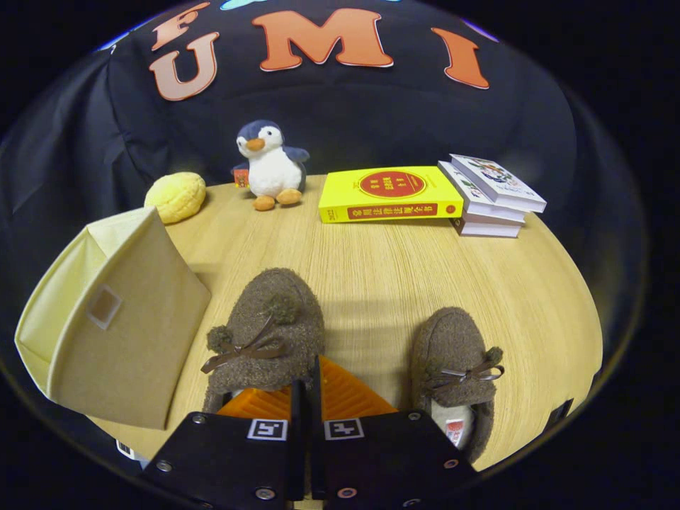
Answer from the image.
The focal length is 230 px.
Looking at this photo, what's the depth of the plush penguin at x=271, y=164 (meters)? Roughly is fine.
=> 0.44 meters.
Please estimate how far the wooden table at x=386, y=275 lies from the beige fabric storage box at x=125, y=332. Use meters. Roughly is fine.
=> 0.33 meters.
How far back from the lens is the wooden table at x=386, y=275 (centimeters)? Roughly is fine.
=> 33 centimeters.
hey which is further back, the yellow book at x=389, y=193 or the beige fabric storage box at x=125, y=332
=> The yellow book.
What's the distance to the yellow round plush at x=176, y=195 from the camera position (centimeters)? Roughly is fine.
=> 42 centimeters.
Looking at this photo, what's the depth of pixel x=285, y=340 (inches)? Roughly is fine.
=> 5 inches.
